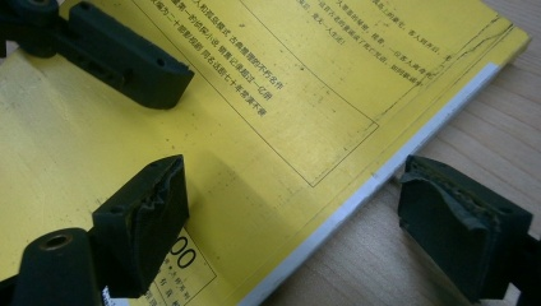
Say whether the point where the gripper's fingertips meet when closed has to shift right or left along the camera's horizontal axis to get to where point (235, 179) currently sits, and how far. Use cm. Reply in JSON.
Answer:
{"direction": "left", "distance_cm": 2.0}

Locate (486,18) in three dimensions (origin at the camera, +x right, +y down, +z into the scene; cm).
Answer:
(8.7, -5.4, 11.1)

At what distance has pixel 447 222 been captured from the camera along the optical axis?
2.68 inches

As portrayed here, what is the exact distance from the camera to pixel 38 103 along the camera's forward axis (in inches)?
4.45

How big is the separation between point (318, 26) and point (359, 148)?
0.05 metres

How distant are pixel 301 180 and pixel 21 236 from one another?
10.3cm

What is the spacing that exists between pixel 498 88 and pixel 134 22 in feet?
0.53

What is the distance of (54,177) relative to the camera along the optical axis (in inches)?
4.01

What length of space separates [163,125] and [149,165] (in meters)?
0.03

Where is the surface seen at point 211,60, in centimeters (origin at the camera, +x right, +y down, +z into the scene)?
(-2.2, -3.5, 10.6)

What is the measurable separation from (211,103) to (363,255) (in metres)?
0.08

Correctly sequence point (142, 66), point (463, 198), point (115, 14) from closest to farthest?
point (463, 198) < point (142, 66) < point (115, 14)

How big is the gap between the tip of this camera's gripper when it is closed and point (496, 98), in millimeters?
90

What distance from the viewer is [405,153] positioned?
0.279 ft

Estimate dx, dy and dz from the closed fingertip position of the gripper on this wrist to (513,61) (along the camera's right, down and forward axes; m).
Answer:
(0.096, -0.046, 0.006)

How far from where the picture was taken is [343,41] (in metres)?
0.10

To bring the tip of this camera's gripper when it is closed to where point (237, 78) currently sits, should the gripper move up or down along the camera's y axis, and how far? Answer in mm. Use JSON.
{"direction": "up", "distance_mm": 34}

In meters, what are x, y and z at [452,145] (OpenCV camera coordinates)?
(0.072, -0.003, 0.109)

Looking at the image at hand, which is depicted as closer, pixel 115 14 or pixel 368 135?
pixel 368 135

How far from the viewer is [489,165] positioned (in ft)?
0.34

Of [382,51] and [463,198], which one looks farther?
[382,51]

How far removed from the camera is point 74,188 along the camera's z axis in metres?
0.10

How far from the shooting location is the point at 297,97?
0.318ft

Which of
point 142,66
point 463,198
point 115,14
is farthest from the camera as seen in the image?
point 115,14

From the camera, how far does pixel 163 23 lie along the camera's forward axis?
0.389ft

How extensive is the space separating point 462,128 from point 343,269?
0.07m
